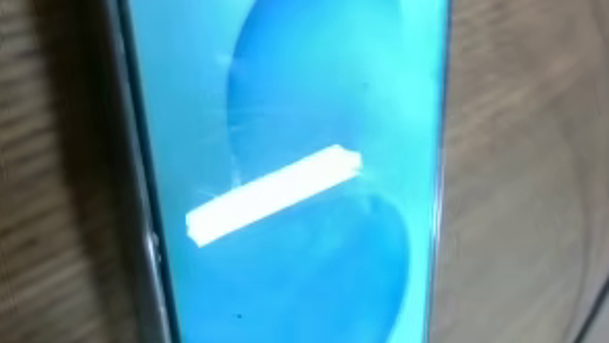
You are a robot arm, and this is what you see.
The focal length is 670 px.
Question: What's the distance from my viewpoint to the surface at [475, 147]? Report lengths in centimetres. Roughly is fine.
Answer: around 17 centimetres

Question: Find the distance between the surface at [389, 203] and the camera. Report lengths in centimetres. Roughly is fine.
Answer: around 13 centimetres

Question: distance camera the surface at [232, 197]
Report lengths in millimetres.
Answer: around 98 millimetres

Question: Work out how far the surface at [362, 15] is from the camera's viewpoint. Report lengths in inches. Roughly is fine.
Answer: around 4 inches

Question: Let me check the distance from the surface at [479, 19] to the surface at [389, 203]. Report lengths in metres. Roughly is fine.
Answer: around 0.05 metres

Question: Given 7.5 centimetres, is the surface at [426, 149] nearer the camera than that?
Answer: no

